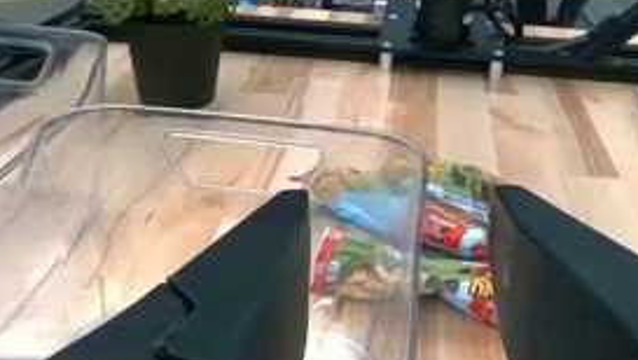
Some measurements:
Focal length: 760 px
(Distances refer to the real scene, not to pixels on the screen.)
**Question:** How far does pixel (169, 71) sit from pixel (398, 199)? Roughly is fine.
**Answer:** 24 cm

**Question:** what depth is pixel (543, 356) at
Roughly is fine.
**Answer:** 9 cm

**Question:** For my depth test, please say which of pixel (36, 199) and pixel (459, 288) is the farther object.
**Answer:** Pixel (36, 199)

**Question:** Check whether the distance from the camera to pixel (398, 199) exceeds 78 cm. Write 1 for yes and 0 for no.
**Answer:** 0

